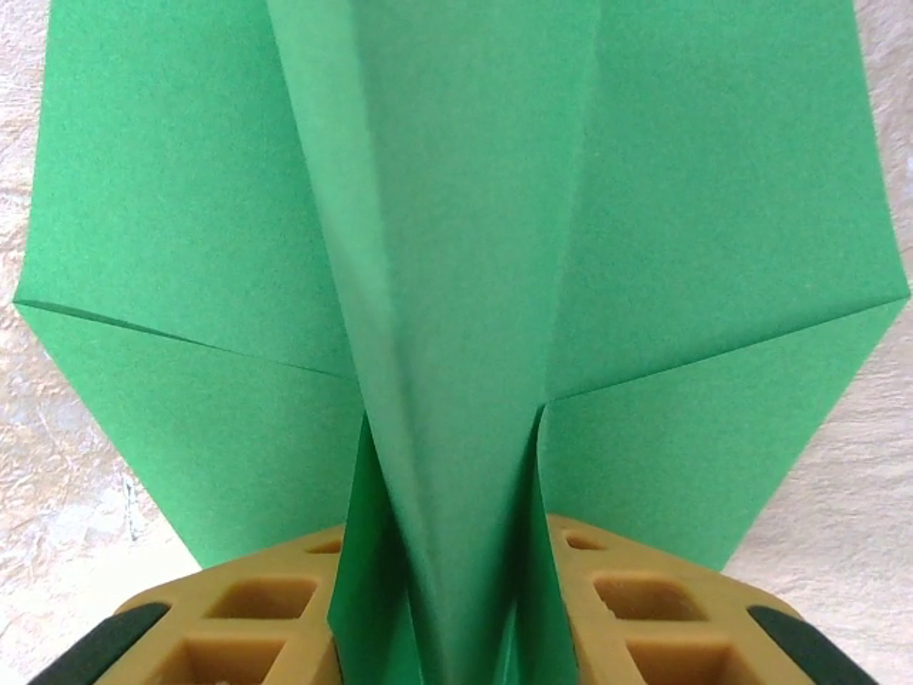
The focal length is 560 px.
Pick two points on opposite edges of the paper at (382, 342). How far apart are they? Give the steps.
True span ~ 12.9 cm
Edges: (44, 342), (875, 342)
Apparent span = 875 - 44 = 831 px
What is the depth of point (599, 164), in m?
0.082
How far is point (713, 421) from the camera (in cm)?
8.7
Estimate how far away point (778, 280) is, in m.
0.084
